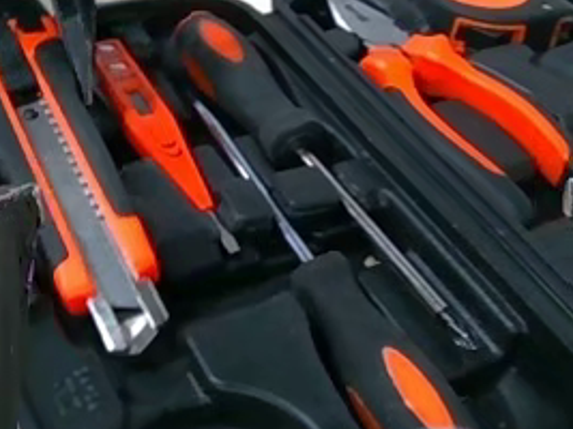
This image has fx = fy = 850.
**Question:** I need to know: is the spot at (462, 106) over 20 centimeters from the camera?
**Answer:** yes

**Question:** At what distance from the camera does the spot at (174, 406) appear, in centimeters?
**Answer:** 21.9 centimeters

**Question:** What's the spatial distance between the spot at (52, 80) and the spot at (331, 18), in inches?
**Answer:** 5.4 inches

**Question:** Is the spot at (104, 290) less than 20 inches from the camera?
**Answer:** yes

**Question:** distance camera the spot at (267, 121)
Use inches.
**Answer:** 11.4 inches

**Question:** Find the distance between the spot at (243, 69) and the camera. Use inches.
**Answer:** 12.1 inches

